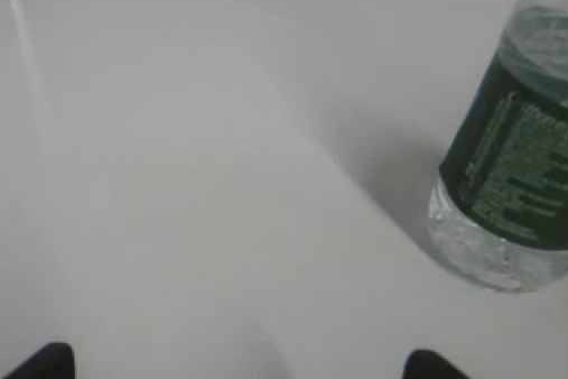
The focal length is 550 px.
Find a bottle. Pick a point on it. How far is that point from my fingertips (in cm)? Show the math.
Where the fingertips would meet: at (243, 371), depth ≈ 12.0 cm
Bottle: at (524, 166), depth ≈ 17.5 cm
Forward = object depth - fingertip depth = 17.5 - 12.0 = 5.5 cm
Right of the fingertips ≈ 8.9 cm
Down from the fingertips ≈ -5.0 cm
Distance = √(forward² + right² + down²) = √(5.5² + 8.9² + (-5.0)²) = 11.6 cm
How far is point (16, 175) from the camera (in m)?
0.239
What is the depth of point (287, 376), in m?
0.177
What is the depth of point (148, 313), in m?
0.191
